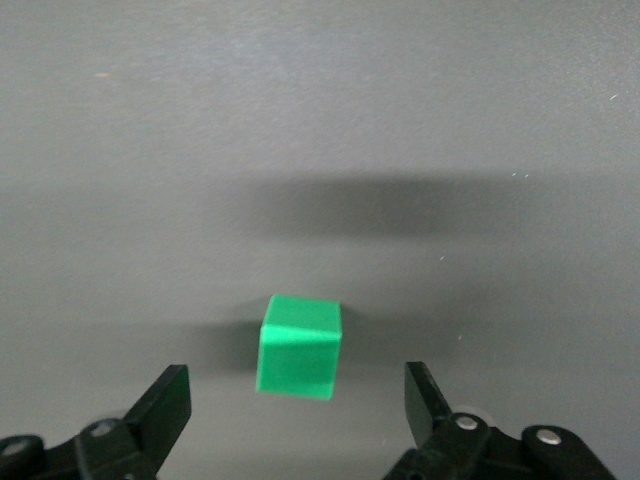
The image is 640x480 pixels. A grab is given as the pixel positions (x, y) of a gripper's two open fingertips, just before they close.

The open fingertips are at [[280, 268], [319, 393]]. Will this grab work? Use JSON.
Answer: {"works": true}

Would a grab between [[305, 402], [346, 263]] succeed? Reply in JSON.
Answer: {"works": true}

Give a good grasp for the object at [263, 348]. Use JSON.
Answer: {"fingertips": [[244, 327], [357, 340]]}

